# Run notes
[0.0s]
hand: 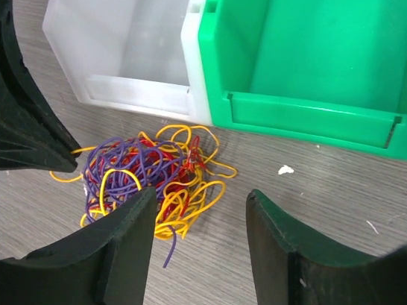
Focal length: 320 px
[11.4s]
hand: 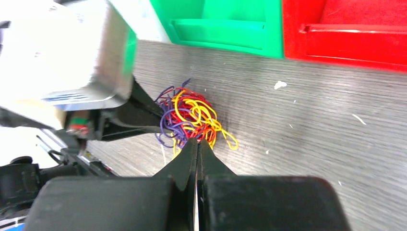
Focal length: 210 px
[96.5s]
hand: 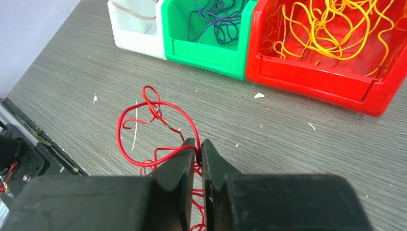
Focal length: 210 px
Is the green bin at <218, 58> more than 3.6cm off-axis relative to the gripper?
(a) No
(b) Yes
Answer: (a) No
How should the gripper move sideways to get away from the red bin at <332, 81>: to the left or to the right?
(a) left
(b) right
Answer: (a) left
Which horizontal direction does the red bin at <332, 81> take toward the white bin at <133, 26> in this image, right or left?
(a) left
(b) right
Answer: (a) left
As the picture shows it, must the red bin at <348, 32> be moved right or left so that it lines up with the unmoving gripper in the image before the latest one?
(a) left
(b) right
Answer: (a) left
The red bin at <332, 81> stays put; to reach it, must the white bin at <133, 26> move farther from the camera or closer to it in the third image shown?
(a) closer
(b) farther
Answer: (a) closer
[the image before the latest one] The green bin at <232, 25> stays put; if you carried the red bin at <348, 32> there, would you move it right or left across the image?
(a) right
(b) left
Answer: (b) left
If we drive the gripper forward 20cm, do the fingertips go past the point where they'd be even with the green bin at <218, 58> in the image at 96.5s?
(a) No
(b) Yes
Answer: (b) Yes
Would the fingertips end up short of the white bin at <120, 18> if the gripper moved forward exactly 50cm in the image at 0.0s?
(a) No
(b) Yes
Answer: (a) No
